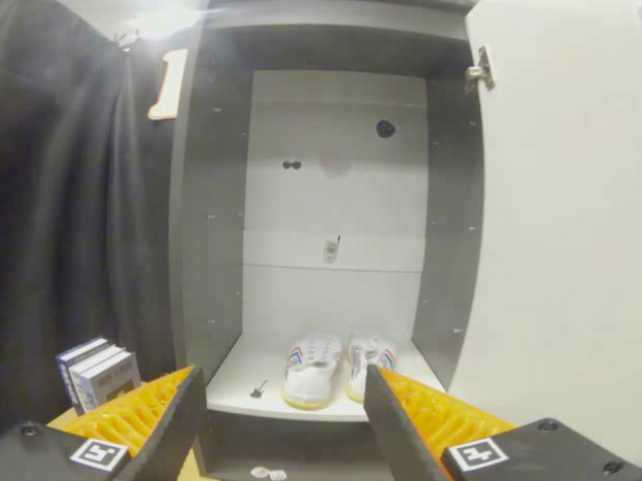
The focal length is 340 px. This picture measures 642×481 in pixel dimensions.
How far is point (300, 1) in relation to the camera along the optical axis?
1.139 ft

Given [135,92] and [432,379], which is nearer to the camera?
[432,379]

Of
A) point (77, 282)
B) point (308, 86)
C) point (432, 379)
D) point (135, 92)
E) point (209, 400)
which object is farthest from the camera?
point (135, 92)

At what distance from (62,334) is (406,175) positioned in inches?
37.00

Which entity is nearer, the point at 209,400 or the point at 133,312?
the point at 209,400

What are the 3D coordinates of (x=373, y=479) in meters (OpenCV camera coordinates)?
(0.096, 0.454, 0.419)

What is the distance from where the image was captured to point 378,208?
641 mm

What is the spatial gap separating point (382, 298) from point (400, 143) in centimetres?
35.1

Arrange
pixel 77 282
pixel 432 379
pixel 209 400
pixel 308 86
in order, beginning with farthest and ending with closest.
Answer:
pixel 77 282
pixel 308 86
pixel 432 379
pixel 209 400

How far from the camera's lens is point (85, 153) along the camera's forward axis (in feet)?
2.482

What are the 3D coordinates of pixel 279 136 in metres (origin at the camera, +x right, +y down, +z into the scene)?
(-0.079, -0.234, 0.631)

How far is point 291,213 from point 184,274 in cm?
31.2

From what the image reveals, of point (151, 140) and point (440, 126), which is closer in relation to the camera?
point (440, 126)

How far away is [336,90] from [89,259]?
0.822 meters

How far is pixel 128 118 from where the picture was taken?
2.889 ft

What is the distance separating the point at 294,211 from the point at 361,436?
524 mm

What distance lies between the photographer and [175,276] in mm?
355

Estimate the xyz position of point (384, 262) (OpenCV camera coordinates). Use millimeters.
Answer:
(125, 48, 648)

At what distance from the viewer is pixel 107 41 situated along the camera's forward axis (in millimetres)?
735

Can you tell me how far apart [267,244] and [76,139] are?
65.5 centimetres

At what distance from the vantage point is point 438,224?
1.744 feet

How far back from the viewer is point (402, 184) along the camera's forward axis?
2.088ft

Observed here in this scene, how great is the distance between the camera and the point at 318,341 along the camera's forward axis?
1.780 feet
